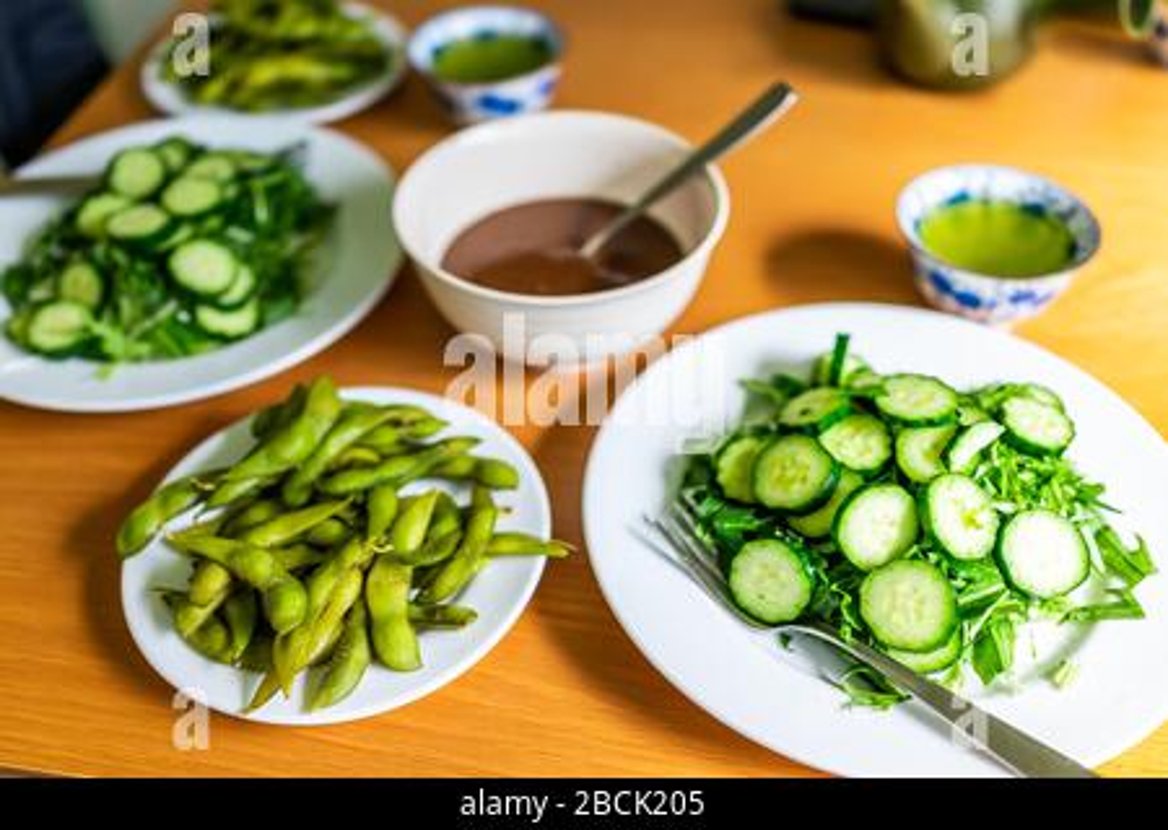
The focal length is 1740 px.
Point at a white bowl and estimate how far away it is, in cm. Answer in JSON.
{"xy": [554, 175], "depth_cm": 80.9}
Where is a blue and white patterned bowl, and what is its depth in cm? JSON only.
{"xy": [987, 286], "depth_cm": 73.4}
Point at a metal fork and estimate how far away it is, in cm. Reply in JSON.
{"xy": [888, 667], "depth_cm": 61.5}
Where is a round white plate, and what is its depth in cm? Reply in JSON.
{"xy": [377, 683], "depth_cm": 62.4}
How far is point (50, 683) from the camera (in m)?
0.66
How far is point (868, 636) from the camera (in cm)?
62.6
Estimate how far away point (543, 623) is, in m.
0.67
